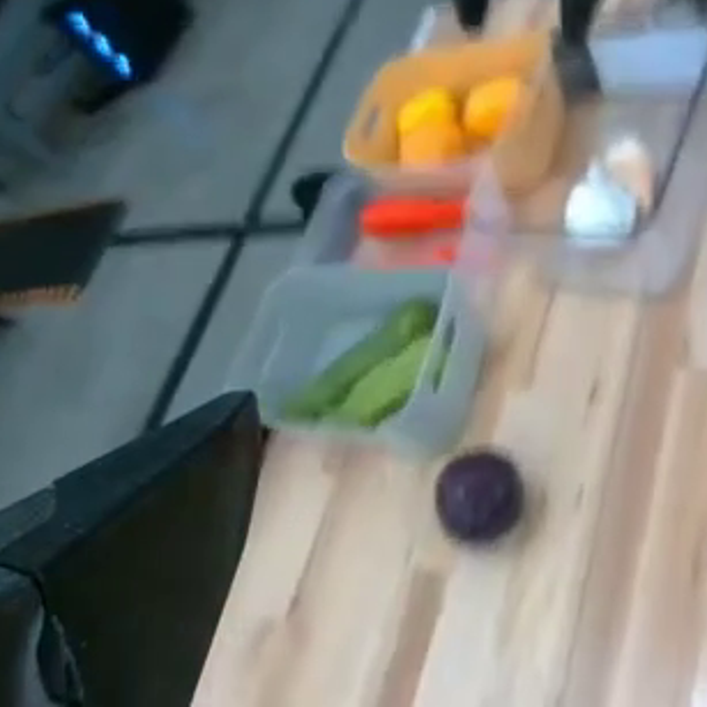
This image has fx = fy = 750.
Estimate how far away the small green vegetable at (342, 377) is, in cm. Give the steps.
Real size ≈ 15.7 cm
Edges: (292, 418), (433, 304)
Size in the image = √((433 − 292)² + (418 − 304)²) = 181 px
Depth = focal length × real size / size in the image = 750 × 15.7 / 181 = 65.1 cm
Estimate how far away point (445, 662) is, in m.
0.501
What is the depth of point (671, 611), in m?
0.450
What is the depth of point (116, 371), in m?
2.386
